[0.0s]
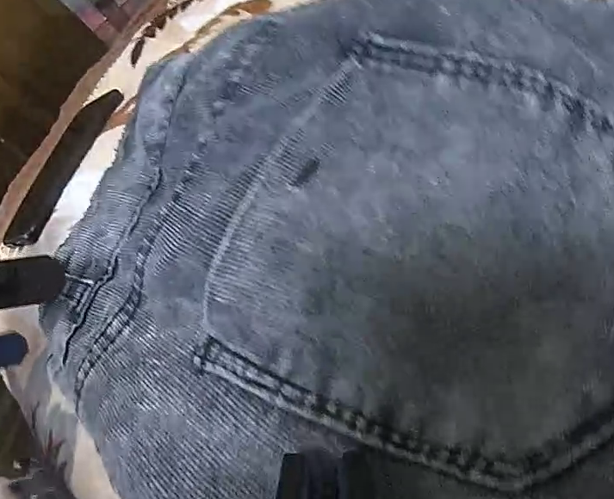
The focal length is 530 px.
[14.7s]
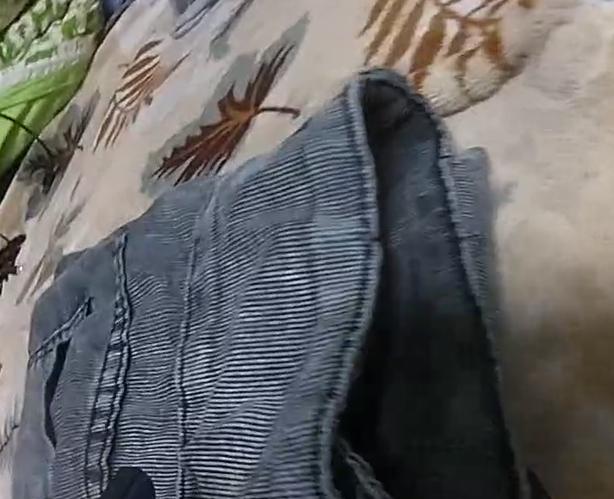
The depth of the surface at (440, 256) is 4.7 inches.
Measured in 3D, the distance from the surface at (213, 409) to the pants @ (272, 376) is 0.9 inches.
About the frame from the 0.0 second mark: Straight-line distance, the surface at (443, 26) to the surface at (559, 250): 3.3 inches.
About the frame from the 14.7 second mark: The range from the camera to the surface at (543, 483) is 3.8 inches.
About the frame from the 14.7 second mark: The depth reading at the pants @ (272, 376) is 4.7 inches.
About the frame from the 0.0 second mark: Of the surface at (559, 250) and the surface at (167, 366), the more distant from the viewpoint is the surface at (167, 366).
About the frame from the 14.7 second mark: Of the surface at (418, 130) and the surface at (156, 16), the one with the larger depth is the surface at (156, 16).
